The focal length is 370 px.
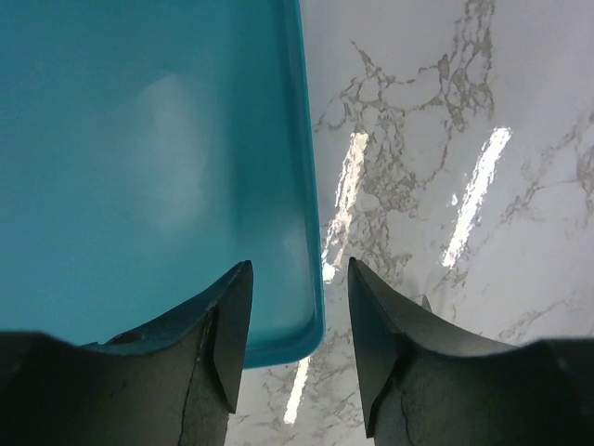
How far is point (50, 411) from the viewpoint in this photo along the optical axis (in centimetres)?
3.6

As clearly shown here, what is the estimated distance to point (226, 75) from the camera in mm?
138

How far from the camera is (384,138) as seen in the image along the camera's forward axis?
156 mm

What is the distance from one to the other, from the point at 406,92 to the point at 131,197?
124 mm

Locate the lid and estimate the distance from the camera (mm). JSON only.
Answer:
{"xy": [139, 167], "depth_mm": 151}

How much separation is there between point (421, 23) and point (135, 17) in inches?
4.13

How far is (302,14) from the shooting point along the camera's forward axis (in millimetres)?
132

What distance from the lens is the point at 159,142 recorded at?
0.148m

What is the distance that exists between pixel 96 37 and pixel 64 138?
0.042 metres

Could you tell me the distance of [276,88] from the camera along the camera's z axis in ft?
0.465

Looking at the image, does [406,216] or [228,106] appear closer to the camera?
[228,106]

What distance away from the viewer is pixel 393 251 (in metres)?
0.182

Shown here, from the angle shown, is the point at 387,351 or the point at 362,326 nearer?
the point at 387,351

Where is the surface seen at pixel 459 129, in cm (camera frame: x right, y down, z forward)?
(6.9, -4.1, 15.7)

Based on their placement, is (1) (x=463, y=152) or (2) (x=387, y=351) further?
(1) (x=463, y=152)

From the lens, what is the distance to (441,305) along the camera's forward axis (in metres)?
0.201

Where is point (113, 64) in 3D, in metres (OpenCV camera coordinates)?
(-0.070, -0.059, 0.133)

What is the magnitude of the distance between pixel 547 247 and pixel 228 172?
168 millimetres
